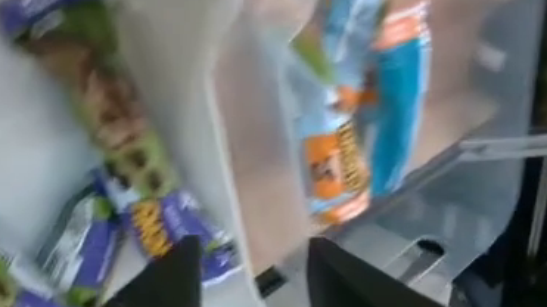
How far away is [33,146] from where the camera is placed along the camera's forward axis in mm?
179

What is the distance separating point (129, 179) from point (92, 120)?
1.11 inches

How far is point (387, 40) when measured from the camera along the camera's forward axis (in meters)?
0.240

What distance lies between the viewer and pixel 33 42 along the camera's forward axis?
0.516ft

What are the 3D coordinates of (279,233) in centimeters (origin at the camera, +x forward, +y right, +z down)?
(30.1, 0.3, 5.1)

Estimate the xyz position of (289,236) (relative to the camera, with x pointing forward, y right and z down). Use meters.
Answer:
(0.309, 0.010, 0.054)

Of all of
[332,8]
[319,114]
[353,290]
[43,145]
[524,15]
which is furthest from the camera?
[524,15]

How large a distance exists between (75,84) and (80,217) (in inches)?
2.18

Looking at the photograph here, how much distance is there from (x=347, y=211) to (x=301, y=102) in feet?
0.193

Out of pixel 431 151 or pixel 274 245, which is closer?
pixel 274 245

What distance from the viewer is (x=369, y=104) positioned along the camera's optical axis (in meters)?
0.263

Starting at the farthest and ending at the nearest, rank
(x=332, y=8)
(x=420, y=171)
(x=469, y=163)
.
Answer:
(x=469, y=163), (x=420, y=171), (x=332, y=8)

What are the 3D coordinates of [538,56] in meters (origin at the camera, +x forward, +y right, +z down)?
(0.323, 0.164, -0.060)

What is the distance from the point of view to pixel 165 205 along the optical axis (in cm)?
19.3

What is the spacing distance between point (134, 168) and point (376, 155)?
0.147 meters

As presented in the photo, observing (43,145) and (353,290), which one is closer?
(353,290)

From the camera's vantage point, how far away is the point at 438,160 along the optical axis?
15.30 inches

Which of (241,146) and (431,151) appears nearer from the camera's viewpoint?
(241,146)

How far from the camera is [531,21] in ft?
1.074

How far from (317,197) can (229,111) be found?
6.3 centimetres

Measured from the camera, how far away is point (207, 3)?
0.476ft

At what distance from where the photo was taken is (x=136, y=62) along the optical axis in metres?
0.191

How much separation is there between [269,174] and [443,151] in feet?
0.581
